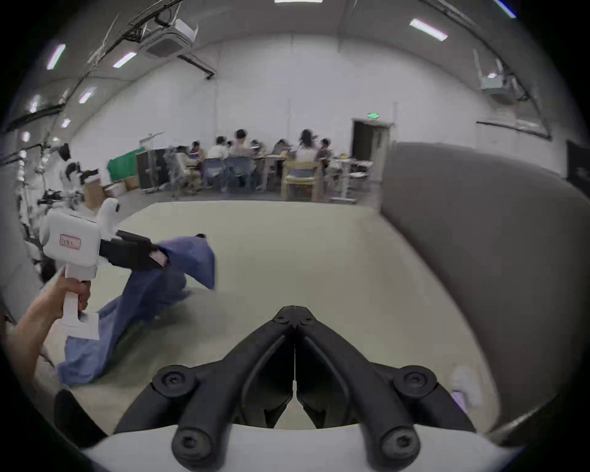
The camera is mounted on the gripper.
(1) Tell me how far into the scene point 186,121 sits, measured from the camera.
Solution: I'd say 478 cm.
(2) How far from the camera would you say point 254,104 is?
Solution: 462 cm from the camera.
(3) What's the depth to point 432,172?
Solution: About 58 cm from the camera.
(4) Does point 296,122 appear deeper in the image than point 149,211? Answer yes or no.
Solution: Yes.
